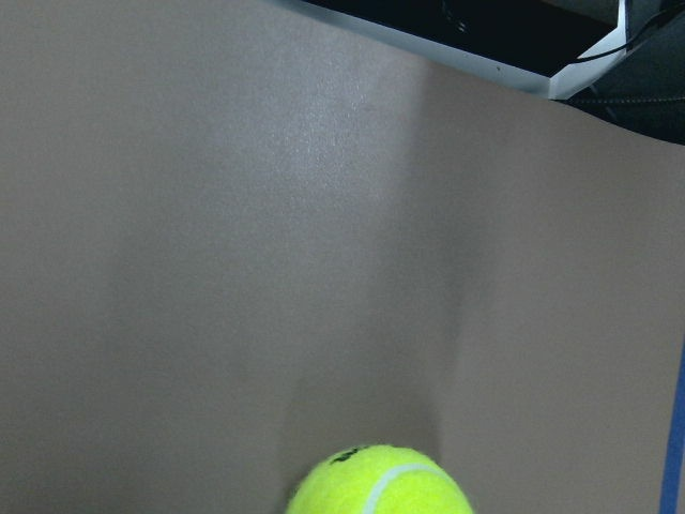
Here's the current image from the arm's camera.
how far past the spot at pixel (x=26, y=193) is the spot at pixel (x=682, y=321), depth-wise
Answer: 6.3 cm
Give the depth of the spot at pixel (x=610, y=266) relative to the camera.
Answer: 25.1 cm
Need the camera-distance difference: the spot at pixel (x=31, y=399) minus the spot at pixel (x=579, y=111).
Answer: -7.4 cm
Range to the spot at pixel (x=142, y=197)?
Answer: 20.4 cm
